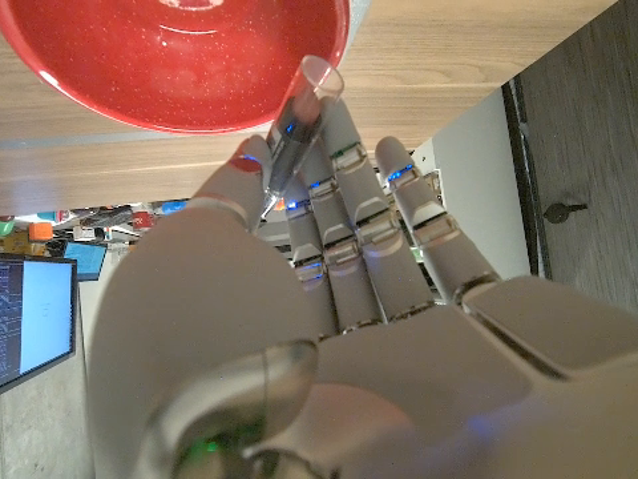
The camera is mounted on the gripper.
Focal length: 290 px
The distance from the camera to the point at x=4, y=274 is 76 centimeters.
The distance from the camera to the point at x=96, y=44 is 17 centimeters.
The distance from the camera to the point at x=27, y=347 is 85 centimeters.
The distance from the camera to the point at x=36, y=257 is 90 centimeters.
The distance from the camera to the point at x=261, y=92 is 22 centimeters.
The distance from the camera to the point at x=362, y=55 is 27 centimeters.
